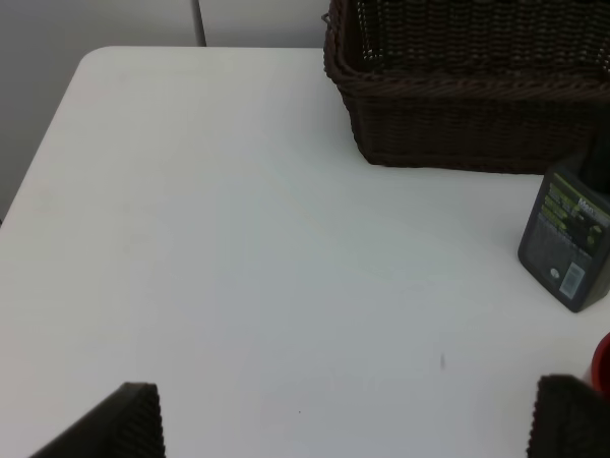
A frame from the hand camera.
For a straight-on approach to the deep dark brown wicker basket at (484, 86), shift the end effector 114 millimeters to the right and 5 millimeters up.
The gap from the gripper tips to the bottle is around 322 millimeters.
